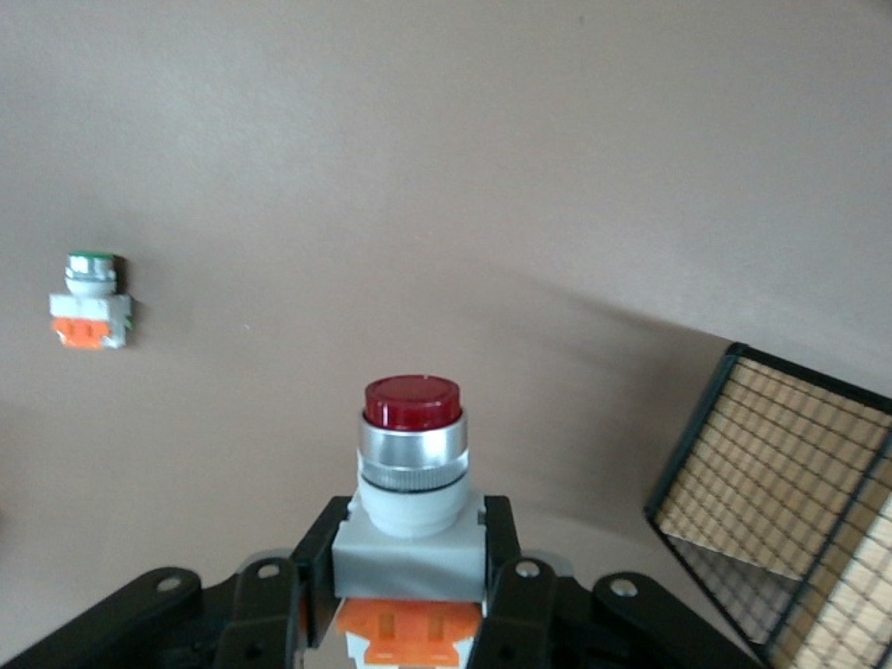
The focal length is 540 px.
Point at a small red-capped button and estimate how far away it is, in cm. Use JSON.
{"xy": [416, 403], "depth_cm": 13.4}
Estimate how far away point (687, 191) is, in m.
0.386
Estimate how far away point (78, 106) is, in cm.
35.3
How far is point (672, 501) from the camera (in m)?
0.421
